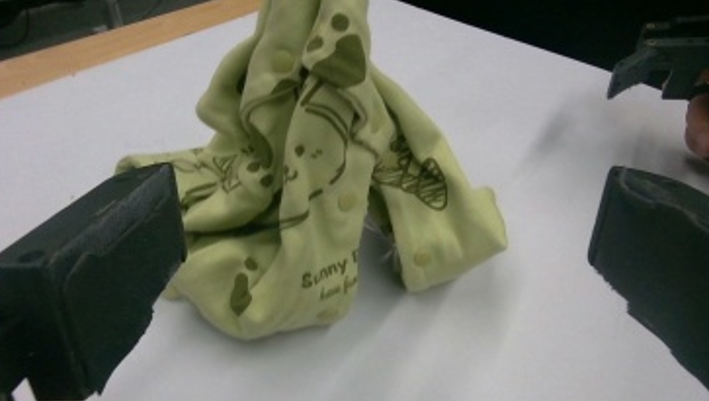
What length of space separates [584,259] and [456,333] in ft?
0.380

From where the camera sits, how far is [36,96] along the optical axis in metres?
0.354

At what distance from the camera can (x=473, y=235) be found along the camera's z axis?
0.210 m

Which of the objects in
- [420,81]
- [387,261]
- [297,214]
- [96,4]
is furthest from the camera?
[96,4]

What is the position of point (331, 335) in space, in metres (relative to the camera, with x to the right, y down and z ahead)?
(-0.012, 0.069, 0.219)

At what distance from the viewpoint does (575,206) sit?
0.318 metres

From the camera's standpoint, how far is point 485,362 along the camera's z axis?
21.7cm

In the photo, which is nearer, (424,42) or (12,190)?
(12,190)

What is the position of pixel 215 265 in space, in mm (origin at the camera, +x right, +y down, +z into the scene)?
(-63, 29, 192)

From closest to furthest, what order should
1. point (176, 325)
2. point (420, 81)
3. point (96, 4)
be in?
point (176, 325)
point (420, 81)
point (96, 4)

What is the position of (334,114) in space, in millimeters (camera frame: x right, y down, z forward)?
(-8, -34, 167)

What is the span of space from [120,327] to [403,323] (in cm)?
18.0

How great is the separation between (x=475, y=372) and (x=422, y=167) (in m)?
0.106

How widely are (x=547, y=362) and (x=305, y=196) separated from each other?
15.5 cm

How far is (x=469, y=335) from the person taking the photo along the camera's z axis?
228 mm

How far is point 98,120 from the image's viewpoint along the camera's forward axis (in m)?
0.340

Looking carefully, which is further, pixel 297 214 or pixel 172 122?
pixel 172 122

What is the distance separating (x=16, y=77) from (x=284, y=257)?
14.74 inches

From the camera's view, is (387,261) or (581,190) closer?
(387,261)

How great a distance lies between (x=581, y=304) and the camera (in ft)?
0.828

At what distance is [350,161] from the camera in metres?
0.185

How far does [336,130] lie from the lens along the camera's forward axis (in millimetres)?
170

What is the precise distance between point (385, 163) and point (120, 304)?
162mm
